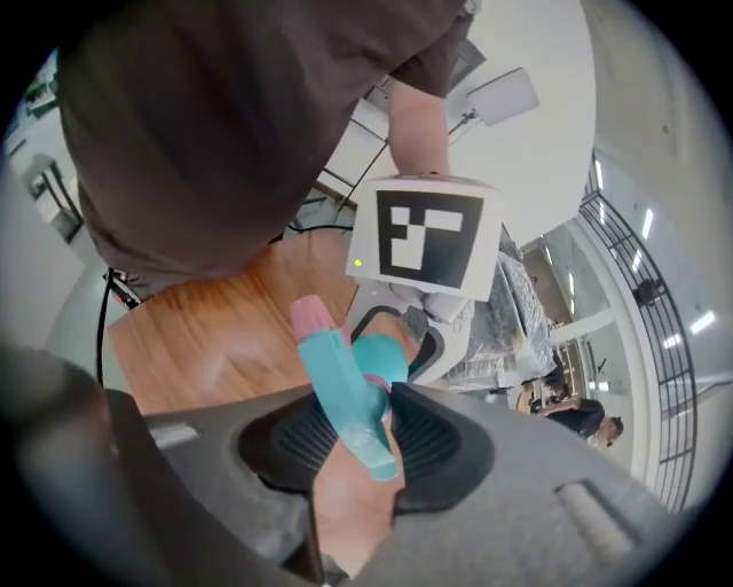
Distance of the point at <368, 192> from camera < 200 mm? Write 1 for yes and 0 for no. 1
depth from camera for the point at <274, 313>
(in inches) 12.7 in
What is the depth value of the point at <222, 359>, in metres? 0.238 m
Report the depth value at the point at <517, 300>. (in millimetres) 500 mm
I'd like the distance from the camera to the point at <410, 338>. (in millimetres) 514 mm
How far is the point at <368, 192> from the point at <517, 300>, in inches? 26.7 in
